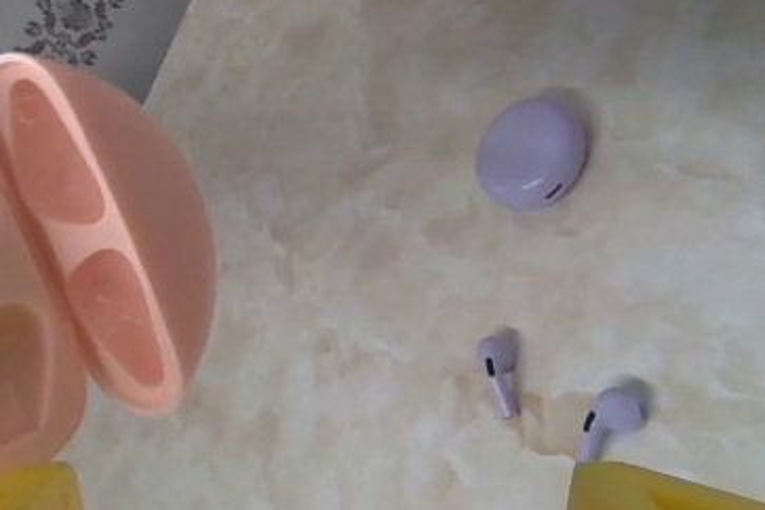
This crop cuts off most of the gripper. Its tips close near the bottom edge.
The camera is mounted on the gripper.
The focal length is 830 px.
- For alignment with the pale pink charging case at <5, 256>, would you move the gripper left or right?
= left
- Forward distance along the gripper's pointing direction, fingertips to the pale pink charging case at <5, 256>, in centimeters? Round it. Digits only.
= 2
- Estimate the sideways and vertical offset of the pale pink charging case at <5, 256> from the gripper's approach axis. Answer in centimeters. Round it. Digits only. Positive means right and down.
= (-4, -2)
